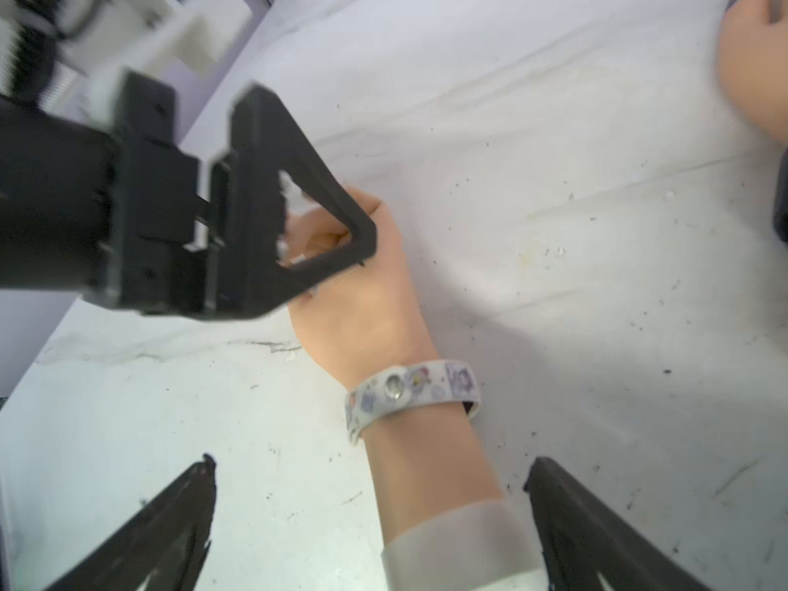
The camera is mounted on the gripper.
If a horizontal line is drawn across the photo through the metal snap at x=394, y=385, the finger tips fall below it.
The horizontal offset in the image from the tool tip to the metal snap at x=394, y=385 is 1.0 centimeters right.
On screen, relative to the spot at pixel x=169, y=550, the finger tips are higher.
